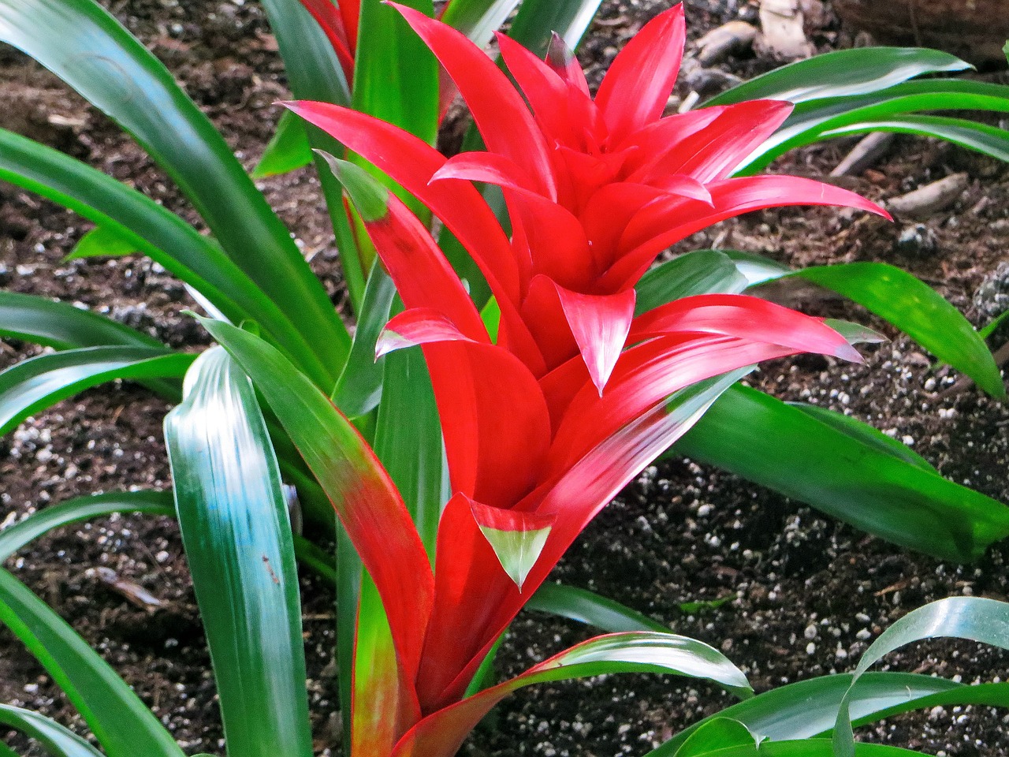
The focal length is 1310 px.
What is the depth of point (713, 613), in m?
0.588
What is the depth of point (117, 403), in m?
0.683
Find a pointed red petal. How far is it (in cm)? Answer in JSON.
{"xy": [569, 523], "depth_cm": 37.4}
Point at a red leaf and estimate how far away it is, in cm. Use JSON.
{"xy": [417, 182], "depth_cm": 35.8}
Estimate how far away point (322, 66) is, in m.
0.597
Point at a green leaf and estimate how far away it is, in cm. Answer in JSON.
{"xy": [843, 74], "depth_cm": 55.0}
